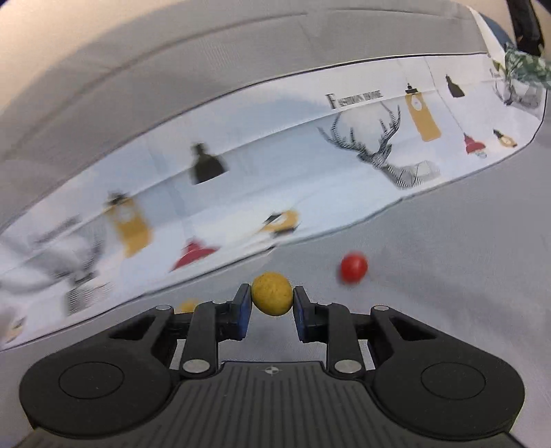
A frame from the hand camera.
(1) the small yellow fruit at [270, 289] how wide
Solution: About 2.1 centimeters, judging by the image.
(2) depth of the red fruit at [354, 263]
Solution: I'd say 25.9 centimeters.
